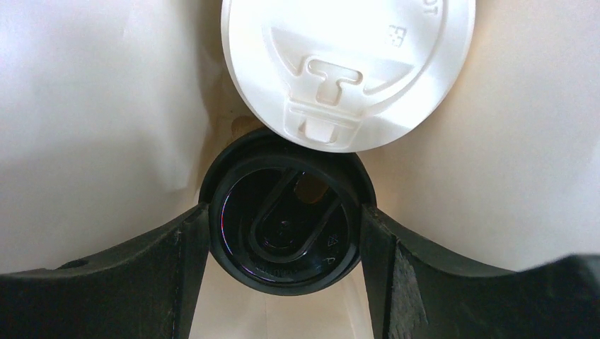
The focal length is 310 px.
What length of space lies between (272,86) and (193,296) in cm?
8.7

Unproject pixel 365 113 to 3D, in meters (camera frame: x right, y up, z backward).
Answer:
(0.024, 0.022, -0.112)

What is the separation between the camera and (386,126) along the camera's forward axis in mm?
113

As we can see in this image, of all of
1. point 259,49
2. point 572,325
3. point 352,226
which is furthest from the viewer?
point 352,226

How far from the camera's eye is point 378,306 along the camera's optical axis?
0.370ft

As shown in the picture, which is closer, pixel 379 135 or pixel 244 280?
pixel 379 135

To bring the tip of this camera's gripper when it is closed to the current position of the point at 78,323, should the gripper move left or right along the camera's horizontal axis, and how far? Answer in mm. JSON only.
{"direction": "left", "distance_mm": 35}

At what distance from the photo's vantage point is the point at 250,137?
132mm

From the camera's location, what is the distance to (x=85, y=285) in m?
0.059

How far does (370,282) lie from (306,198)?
0.045 metres

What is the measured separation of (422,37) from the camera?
10.1cm

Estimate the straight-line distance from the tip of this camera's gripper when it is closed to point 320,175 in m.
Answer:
0.032

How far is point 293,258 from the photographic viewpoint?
14.7 cm

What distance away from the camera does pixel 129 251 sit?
0.277 ft

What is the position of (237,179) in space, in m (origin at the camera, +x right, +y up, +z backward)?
(-0.026, -0.003, -0.128)

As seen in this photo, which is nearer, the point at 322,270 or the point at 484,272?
the point at 484,272

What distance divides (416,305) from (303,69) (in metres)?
0.080

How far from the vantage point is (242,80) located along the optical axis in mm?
105

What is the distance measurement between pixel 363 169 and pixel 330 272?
51 mm

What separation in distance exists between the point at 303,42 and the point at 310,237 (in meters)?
0.084

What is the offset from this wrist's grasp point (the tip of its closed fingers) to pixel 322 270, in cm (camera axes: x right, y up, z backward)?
(1.9, -3.0, 0.2)

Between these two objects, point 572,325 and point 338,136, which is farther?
point 338,136

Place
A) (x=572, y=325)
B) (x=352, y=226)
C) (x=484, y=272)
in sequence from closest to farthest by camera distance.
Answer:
(x=572, y=325) < (x=484, y=272) < (x=352, y=226)

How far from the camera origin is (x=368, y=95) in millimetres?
110

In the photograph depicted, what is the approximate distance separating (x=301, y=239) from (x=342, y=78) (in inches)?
3.02

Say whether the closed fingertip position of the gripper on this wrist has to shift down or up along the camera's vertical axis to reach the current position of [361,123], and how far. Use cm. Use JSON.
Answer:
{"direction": "up", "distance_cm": 3.6}

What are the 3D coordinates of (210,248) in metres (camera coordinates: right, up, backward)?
(-0.043, -0.036, -0.146)
